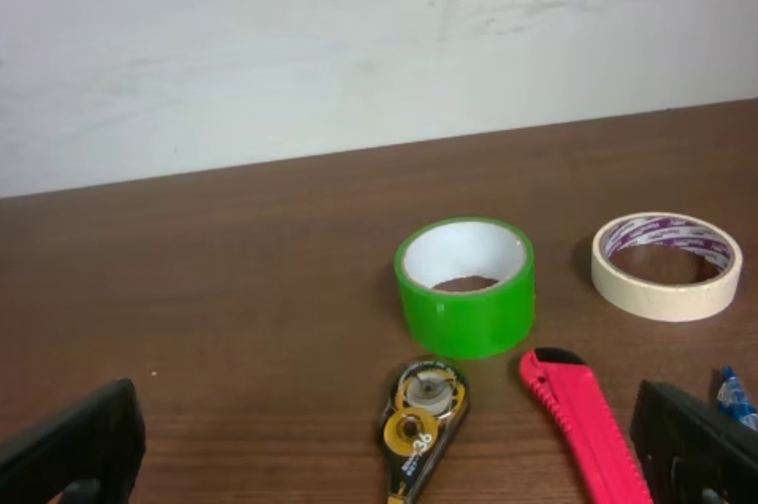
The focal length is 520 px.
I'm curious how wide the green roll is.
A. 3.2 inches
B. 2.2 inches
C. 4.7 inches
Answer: A
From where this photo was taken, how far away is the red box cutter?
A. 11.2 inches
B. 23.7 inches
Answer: A
